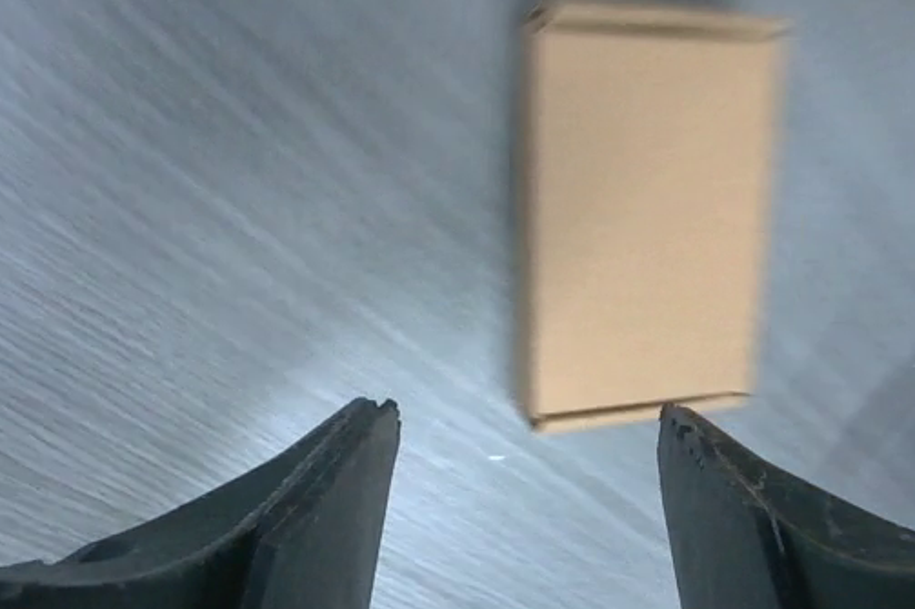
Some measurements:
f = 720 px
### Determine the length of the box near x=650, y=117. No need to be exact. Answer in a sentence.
That's around 14cm.

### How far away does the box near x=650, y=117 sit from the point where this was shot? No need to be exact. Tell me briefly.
22cm, roughly.

